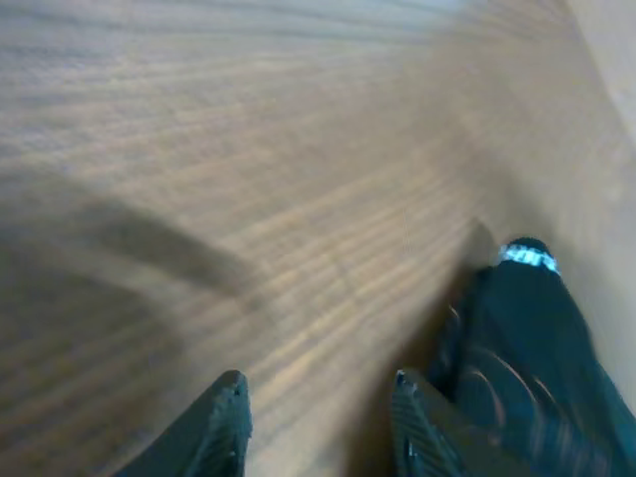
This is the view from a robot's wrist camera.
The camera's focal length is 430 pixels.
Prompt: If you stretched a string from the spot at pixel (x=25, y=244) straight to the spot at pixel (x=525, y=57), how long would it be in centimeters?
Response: About 45.0 centimeters apart.

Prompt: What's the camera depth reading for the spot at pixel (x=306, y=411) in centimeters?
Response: Roughly 13.5 centimeters from the viewpoint.

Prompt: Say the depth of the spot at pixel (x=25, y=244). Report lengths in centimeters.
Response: Depth: 9.8 centimeters.

